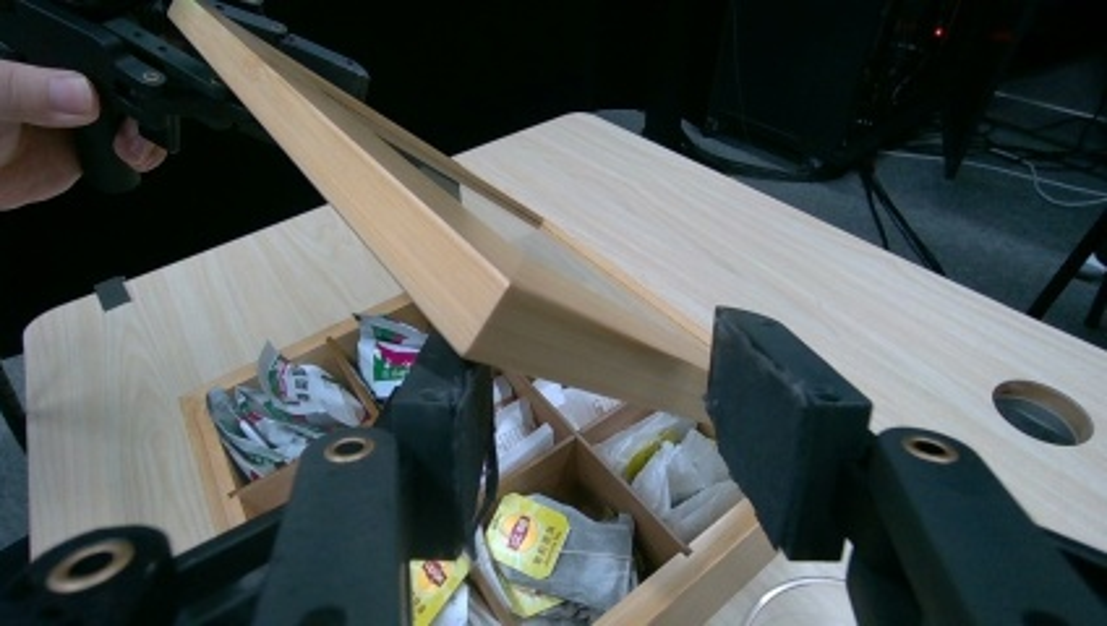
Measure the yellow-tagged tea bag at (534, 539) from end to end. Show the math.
Physical span ≈ 3.1 cm
Edge pixels: (494, 521), (560, 551)
Apparent span = √((560 − 494)² + (551 − 521)²) = 72 px
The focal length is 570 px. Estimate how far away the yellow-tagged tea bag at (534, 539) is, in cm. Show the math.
Depth = focal length × physical span / apparent span = 570 × 3.1 / 72 = 24.5 cm
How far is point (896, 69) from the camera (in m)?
1.681
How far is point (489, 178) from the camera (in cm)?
59.7
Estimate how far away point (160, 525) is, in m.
0.324
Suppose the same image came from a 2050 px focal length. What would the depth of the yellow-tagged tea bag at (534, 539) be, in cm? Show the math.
Depth = focal length × physical span / apparent span = 2050 × 3.1 / 72 = 88.3 cm
